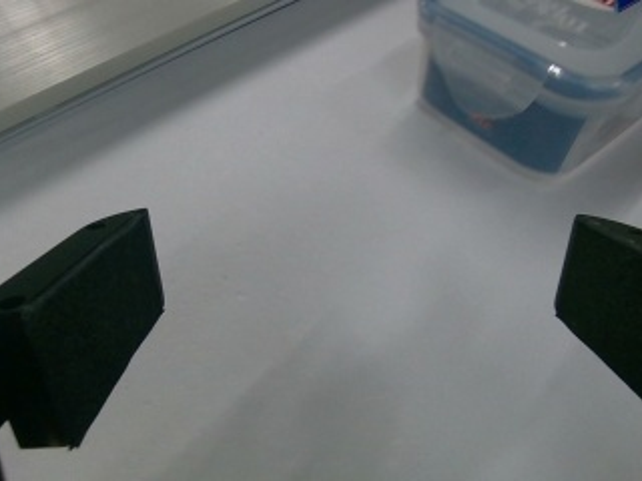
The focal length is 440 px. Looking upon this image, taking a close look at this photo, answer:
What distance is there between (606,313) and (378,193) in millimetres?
110

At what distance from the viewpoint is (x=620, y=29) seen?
0.507 ft

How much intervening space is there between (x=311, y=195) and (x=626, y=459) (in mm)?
135

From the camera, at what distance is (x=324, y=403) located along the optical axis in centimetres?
13.2

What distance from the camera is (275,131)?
206 mm

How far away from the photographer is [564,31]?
15.3 centimetres

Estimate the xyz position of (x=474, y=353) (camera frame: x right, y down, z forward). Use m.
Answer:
(0.050, 0.037, 0.139)

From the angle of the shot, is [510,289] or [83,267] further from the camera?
[510,289]

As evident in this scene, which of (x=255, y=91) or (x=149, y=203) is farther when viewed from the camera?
(x=255, y=91)

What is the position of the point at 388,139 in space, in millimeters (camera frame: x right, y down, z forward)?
(31, -47, 200)

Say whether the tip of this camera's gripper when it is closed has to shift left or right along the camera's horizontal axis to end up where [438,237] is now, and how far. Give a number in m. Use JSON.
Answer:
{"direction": "right", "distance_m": 0.033}

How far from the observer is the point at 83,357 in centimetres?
7.0

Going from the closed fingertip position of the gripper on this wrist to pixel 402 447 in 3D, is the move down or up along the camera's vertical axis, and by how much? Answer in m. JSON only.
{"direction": "down", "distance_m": 0.058}

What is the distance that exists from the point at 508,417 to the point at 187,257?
12.2 cm

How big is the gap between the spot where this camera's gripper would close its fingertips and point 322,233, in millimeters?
60

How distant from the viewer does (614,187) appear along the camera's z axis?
179 millimetres

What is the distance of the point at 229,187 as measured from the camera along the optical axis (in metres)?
0.186

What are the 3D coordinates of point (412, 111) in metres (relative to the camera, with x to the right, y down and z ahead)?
(0.045, -0.063, 0.211)

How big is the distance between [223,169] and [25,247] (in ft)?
0.273

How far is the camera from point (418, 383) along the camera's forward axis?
0.135 meters

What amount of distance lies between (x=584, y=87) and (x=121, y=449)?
18.0 centimetres

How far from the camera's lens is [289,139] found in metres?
0.202

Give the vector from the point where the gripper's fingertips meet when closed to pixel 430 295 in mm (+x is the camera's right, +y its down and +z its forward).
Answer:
(26, 17, 41)

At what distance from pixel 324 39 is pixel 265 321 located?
0.582ft

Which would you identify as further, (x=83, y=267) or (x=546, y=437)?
(x=546, y=437)

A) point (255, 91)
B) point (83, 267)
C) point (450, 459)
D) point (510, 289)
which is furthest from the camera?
point (255, 91)

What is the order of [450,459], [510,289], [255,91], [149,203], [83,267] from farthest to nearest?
[255,91] → [149,203] → [510,289] → [450,459] → [83,267]
